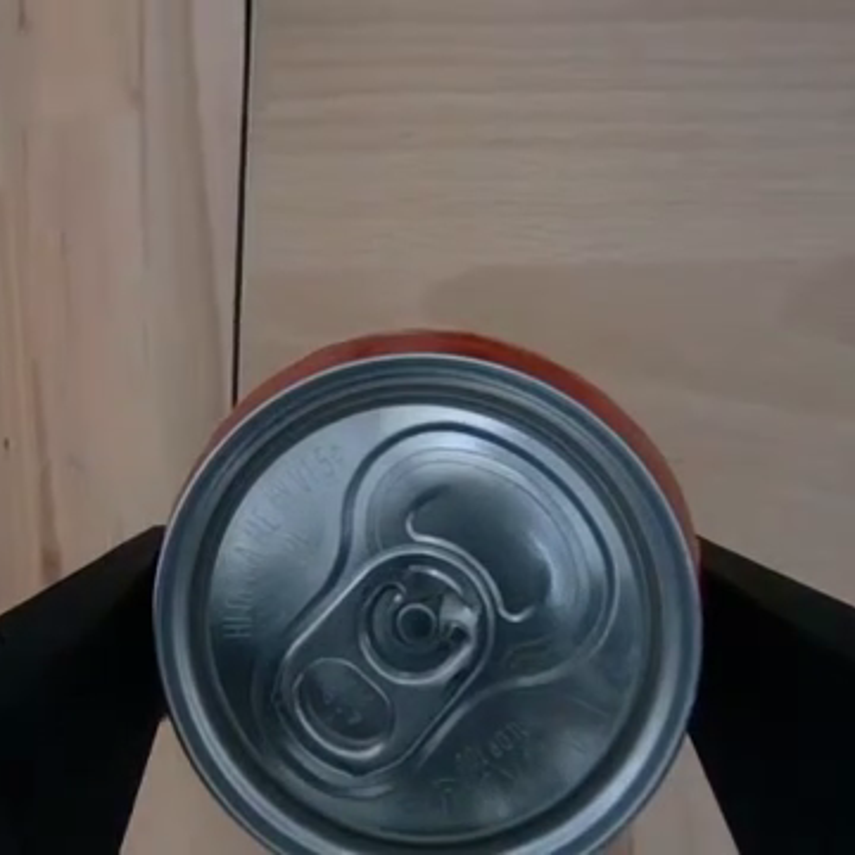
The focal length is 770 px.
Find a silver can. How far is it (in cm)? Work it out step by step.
Position in the image: (428, 597)
Edges: (157, 592), (697, 592)
Apparent size = 697 - 157 = 540 px
True size: about 5.6 cm
Depth = focal length * true size / apparent size = 770 * 5.6 / 540 = 8.0 cm
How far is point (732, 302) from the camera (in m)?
0.20
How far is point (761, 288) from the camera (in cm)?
19.5
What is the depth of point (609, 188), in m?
0.20
